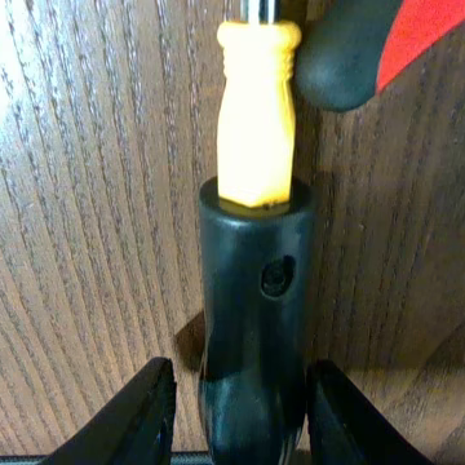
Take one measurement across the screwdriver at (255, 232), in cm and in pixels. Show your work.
Actual size ≈ 1.7 cm
Endpoints: (200, 232), (310, 232)
Size in pixels = 310 - 200 = 110 px
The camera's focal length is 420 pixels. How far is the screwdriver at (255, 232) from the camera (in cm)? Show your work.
Distance from the camera = focal length · actual size / size in pixels = 420 · 1.7 / 110 = 6.5 cm
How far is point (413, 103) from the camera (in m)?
0.07
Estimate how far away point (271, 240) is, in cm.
6.2
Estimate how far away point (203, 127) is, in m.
0.07
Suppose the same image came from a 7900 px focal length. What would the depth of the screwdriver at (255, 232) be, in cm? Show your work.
Distance from the camera = focal length · actual size / size in pixels = 7900 · 1.7 / 110 = 122.1 cm
